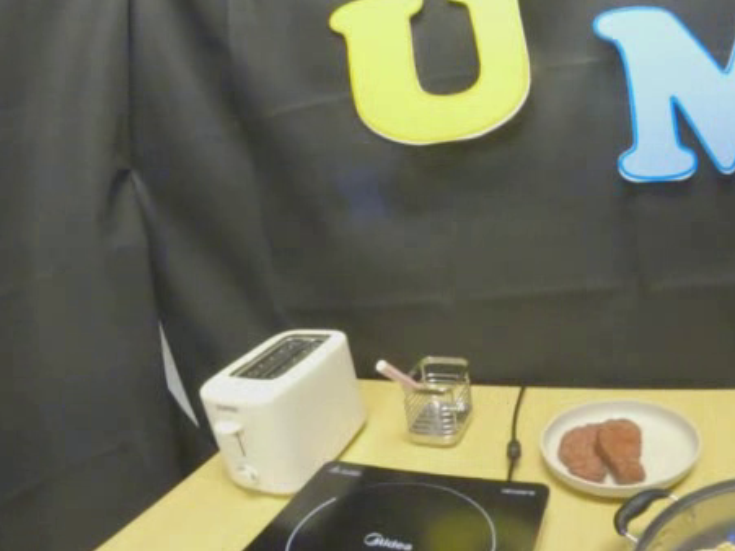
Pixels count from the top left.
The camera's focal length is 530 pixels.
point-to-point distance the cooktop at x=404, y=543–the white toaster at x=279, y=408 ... 10.0 inches
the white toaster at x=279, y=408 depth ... 24.7 inches
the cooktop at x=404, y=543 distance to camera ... 17.9 inches
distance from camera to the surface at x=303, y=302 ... 41.2 inches
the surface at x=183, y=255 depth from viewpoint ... 44.5 inches
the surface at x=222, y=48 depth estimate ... 39.3 inches
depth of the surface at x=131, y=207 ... 43.8 inches
